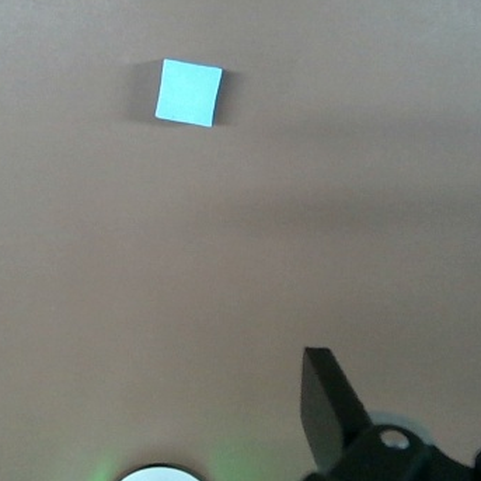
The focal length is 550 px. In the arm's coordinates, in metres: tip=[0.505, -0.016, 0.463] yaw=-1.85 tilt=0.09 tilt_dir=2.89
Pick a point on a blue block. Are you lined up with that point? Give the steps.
Blue block: pixel (190, 86)
Where the gripper would land: (166, 156)
Error right in the image ≈ 0.027 m
Error up in the image ≈ 0.081 m
Image right, in the arm's axes = (cos(yaw), sin(yaw)) = (cos(-1.85), sin(-1.85)) = (-0.276, -0.961)
Image up, in the arm's axes = (-sin(yaw), cos(yaw)) = (0.961, -0.276)
Move = error right × image right + error up × image up = 0.027 × (-0.276, -0.961) + 0.081 × (0.961, -0.276) = (0.070, -0.048) m
Goal = tip + move = (0.505, -0.016) + (0.070, -0.048) = (0.575, -0.064) m
Length of the move = √(0.070² + (-0.048)²) = 0.085 m
Lined up (within 0.02 m)? 0.085 ≥ 0.02, so no
